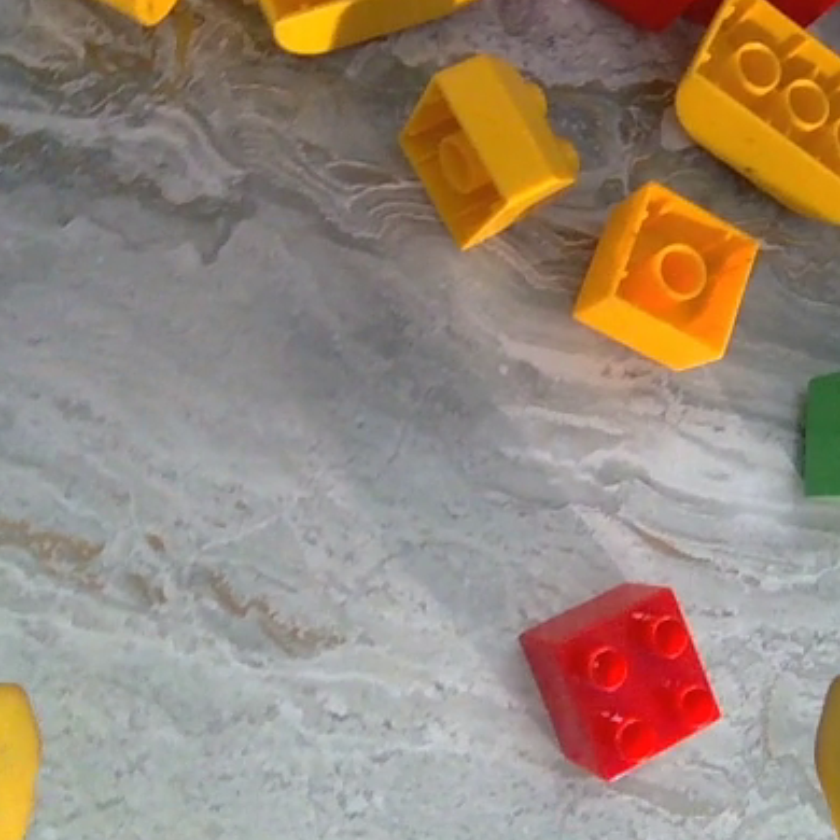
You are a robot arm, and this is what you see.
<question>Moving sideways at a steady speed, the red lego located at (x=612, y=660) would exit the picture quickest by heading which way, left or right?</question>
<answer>right</answer>
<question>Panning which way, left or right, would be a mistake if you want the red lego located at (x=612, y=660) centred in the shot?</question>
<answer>left</answer>
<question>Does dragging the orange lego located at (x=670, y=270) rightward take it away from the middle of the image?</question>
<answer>yes</answer>
